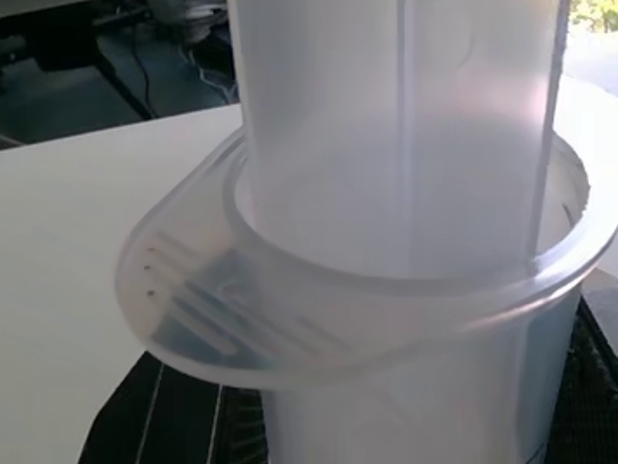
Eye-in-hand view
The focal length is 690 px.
The point at (497,372) is it farther from camera than the point at (606,58)?
no
How far into the scene is the point at (292,454), counting from the camera (metres)?
Measured from the camera, the point at (292,454) is 0.075 meters away.
Along the viewing direction, how far away is the point at (384,461) (metres)?
The camera's distance to the point at (384,461) comes out to 0.068 meters.
So is the point at (539,357) further from the camera than 0.05 meters, would you say?
yes
What distance is the point at (217,454) from the camera at (metres)?
The distance between the lens and the point at (217,454) is 0.062 meters.
Estimate how far from the lens the point at (615,442) is. Report lengths in metres.
The camera's distance to the point at (615,442) comes out to 0.064 meters.
